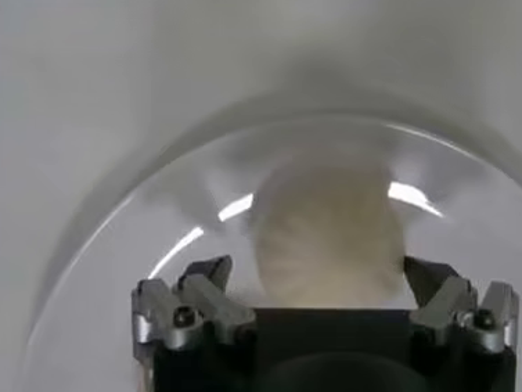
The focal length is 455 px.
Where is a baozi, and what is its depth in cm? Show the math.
Pixel: (324, 234)
Edge pixels: (249, 233), (403, 233)
Apparent size = 403 - 249 = 154 px
Actual size: about 8.4 cm
Depth = focal length * actual size / apparent size = 455 * 8.4 / 154 = 24.8 cm
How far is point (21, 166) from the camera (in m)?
0.24
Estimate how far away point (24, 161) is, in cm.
24.2
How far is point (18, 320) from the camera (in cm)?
23.7
